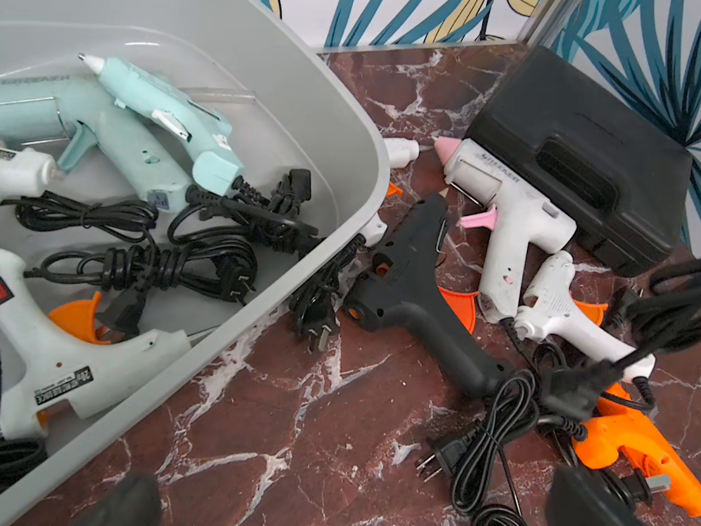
Swinging the camera to the right, is the white hot melt glue gun @ (77,373) lost from view earlier or later than the middle of the current shot? earlier
Which side of the orange gun @ (623,429) would I tap, right or left as seen in the image, to move it closer to the white hot melt glue gun @ (77,373)? right
